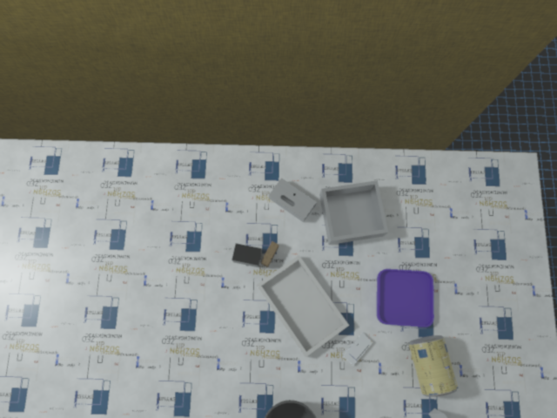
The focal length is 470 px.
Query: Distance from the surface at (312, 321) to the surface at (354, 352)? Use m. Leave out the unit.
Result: 0.111
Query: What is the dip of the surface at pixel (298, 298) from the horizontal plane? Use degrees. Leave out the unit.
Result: 0
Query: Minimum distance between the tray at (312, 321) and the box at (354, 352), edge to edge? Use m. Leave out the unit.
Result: 0.034
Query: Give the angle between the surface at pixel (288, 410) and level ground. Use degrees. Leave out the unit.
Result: 0
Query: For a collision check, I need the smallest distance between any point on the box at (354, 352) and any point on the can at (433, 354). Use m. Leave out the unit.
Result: 0.074
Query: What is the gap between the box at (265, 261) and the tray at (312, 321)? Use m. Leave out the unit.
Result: 0.019
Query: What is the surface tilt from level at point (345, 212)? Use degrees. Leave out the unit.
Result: 0
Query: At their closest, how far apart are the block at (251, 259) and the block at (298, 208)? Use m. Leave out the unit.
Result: 0.110
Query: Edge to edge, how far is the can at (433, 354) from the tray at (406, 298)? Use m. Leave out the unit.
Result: 0.020
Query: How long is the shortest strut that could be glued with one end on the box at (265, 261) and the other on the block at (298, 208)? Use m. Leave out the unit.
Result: 0.079
